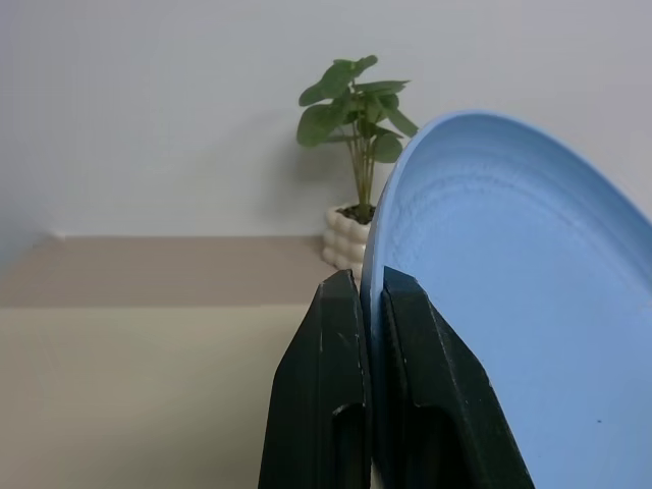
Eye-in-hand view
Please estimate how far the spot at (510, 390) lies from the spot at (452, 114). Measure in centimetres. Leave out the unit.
9.8
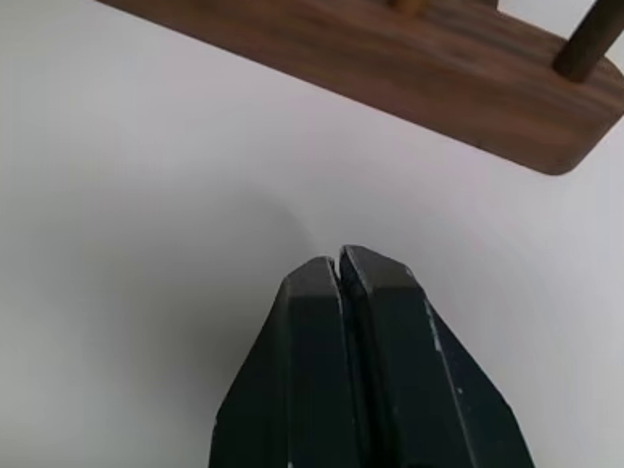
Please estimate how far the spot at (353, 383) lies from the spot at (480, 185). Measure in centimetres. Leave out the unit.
8.5
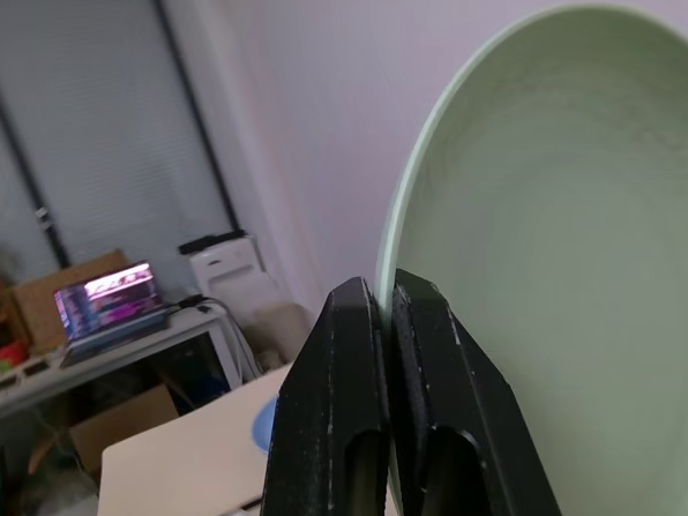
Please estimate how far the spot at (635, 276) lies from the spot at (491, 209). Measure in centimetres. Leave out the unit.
6.6
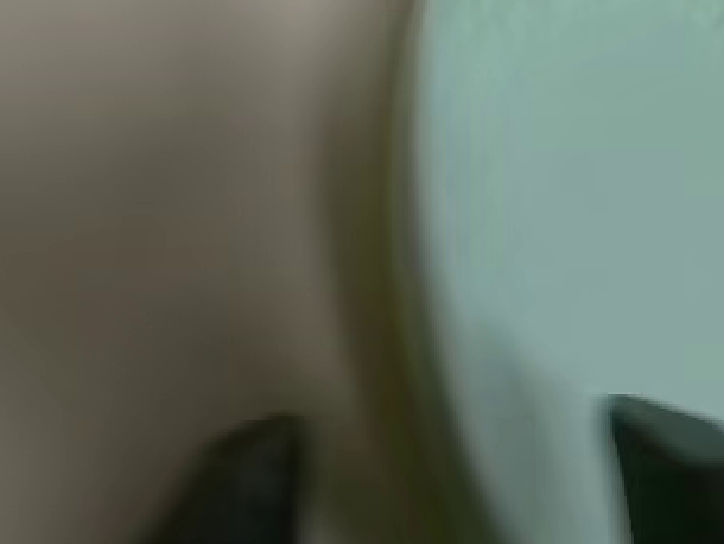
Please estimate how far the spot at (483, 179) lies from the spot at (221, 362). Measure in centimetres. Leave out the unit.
5.1
